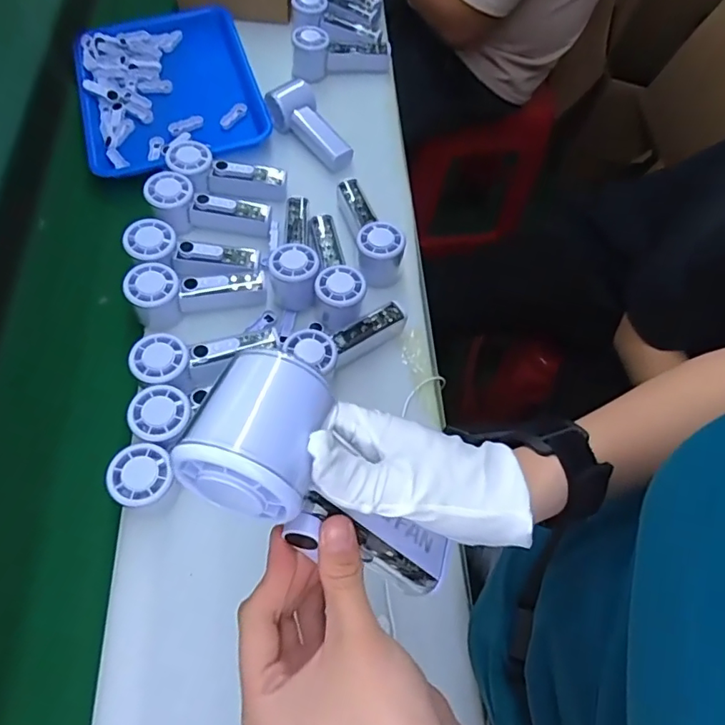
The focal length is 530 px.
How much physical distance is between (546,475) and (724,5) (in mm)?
1332

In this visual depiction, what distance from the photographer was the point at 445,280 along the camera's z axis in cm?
126.8

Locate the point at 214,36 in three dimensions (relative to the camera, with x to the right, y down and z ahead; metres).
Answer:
(-0.244, -0.538, 0.843)

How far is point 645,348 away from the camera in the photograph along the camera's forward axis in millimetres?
709

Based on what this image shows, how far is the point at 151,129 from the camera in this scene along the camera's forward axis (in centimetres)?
75.5

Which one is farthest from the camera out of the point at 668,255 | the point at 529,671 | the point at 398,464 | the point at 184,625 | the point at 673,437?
the point at 668,255

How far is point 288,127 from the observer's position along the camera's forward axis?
754 millimetres

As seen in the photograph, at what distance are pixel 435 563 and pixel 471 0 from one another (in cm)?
86.8

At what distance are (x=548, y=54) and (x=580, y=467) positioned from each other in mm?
982

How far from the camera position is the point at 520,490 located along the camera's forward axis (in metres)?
0.253

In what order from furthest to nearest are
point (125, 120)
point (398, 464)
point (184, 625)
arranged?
1. point (125, 120)
2. point (184, 625)
3. point (398, 464)

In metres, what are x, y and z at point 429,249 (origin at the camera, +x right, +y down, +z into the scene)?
(0.179, -0.306, 1.408)

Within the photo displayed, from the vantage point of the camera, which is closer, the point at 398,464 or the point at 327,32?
the point at 398,464

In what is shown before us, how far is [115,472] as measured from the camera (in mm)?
483

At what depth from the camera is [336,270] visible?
59.4 cm

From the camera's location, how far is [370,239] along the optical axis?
2.023 feet

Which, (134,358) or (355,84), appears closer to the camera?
(134,358)

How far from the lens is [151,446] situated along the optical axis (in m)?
0.495

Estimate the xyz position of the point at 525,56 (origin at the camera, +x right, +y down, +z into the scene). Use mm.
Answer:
(308, -578, 978)

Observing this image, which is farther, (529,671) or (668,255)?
(668,255)

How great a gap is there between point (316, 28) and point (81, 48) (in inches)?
14.78

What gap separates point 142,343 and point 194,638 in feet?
0.962

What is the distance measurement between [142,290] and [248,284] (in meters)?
0.115
